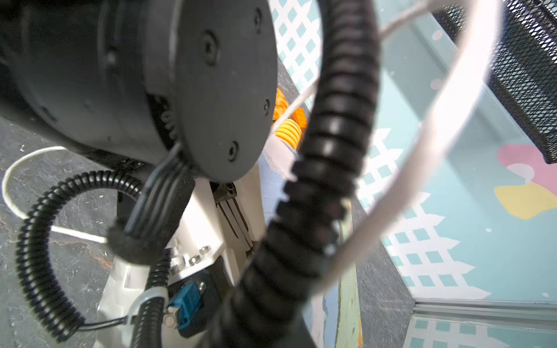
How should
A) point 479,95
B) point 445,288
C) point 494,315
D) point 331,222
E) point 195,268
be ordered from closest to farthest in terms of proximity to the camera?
point 331,222, point 195,268, point 479,95, point 494,315, point 445,288

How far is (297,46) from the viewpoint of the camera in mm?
643

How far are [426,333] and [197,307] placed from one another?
2.178 ft

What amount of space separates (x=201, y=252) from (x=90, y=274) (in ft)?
0.644

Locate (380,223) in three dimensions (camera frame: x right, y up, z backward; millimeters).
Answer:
(30, -15, -54)

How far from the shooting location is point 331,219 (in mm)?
41

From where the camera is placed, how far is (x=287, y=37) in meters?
0.660

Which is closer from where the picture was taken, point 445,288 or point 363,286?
point 363,286

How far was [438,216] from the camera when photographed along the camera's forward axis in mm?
486

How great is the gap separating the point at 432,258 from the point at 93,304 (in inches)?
27.29

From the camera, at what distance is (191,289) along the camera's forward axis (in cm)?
11.9

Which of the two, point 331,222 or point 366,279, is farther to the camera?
point 366,279

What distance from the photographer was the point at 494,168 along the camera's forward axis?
401mm

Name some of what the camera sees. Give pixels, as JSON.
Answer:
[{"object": "white cord handle", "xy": [437, 121]}]

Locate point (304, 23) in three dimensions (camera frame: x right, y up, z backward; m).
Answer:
(0.097, 0.421, -0.609)

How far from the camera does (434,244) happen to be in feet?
1.654

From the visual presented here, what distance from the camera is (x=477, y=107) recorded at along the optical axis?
398 mm

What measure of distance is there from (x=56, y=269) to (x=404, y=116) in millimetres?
663
